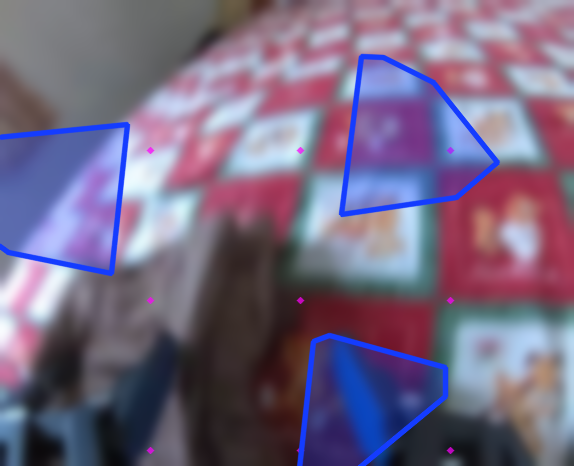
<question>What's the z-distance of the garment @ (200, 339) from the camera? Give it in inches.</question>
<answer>5.0 inches</answer>
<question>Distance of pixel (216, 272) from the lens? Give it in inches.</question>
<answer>5.7 inches</answer>
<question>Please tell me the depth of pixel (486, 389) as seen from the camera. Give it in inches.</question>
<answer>4.1 inches</answer>
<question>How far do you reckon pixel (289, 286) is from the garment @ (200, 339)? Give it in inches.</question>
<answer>2.6 inches</answer>
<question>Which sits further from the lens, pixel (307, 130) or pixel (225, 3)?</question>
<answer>pixel (225, 3)</answer>
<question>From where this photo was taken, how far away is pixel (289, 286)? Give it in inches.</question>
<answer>7.0 inches</answer>
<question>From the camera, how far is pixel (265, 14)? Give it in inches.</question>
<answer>40.2 inches</answer>
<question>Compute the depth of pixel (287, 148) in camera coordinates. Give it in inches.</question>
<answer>10.5 inches</answer>
